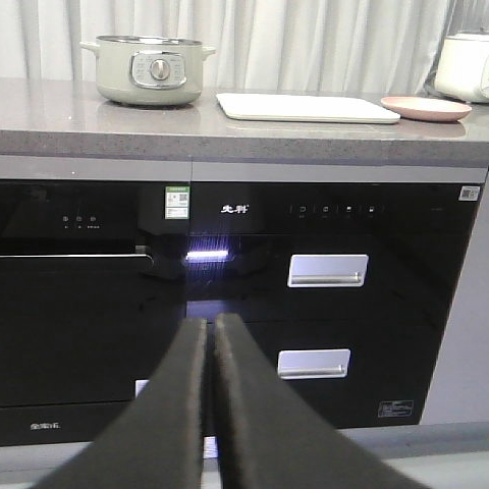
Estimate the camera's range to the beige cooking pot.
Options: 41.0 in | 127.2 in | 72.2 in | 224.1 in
41.0 in
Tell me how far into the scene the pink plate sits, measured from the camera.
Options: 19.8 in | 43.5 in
43.5 in
